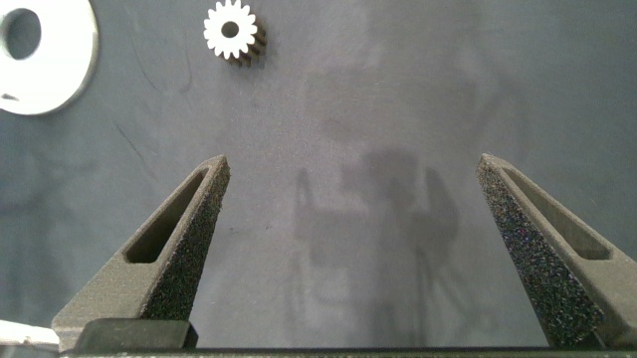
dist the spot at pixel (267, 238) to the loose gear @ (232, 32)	6.7 inches
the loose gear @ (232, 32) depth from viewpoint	9.9 inches
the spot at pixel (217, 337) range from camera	11.6 inches
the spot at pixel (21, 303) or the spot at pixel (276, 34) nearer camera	The spot at pixel (276, 34)
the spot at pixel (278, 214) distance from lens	10.9 inches
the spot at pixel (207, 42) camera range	10.7 inches
